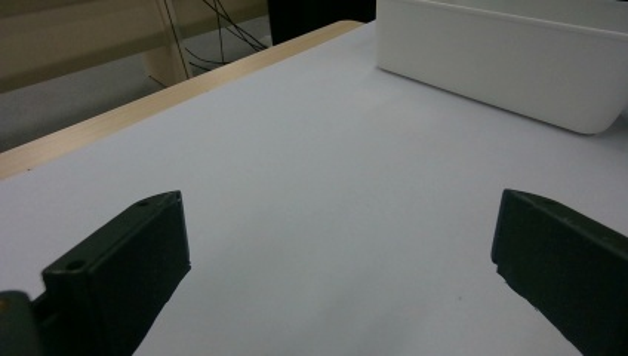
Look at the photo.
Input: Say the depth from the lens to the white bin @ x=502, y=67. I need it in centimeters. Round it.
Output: 32 cm
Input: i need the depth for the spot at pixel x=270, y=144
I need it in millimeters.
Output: 321 mm
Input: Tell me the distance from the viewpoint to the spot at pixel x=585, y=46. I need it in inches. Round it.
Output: 11 in
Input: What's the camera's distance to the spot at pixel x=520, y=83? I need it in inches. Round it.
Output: 13 in
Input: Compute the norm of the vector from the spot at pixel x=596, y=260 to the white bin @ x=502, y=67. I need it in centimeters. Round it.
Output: 32 cm
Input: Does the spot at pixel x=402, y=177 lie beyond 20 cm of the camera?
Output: yes
